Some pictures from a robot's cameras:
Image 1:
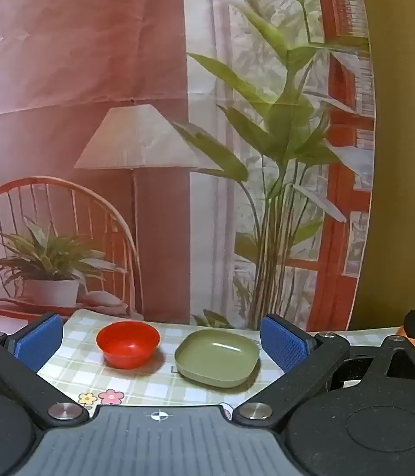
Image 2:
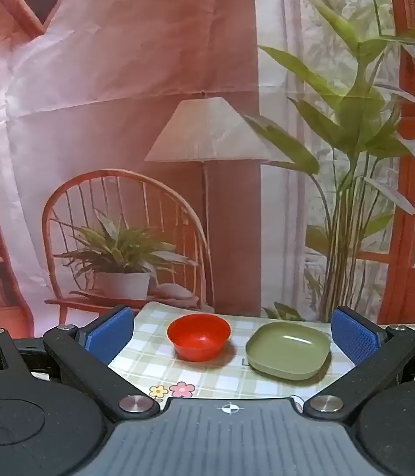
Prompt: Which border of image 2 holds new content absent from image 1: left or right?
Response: left

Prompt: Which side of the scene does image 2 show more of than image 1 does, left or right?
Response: left

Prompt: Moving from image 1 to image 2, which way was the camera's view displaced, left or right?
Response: left

